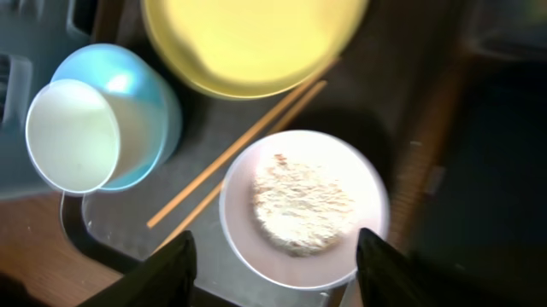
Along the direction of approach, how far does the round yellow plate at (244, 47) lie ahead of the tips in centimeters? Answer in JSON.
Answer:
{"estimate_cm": 18.5}
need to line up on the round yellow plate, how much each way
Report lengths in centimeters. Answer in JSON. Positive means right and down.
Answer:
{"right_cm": -2.5, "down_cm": -5.4}
